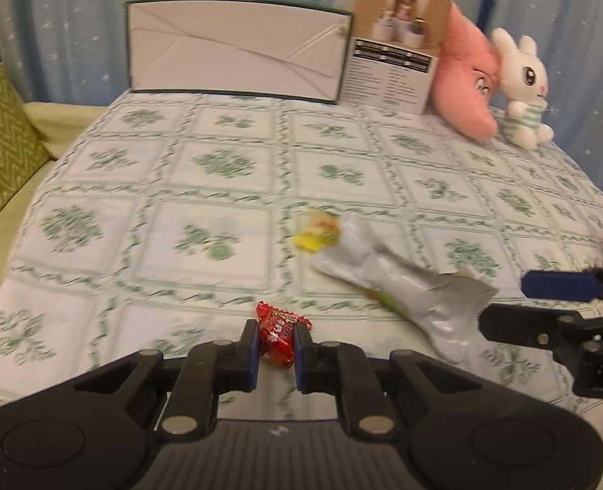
the yellow snack packet at (x=318, y=233) z distance from camera (cm) ... 22.8
the small wrapped candy at (x=281, y=336) z distance from camera (cm) ... 14.7
the point at (x=22, y=74) z distance from camera (cm) ... 73.3
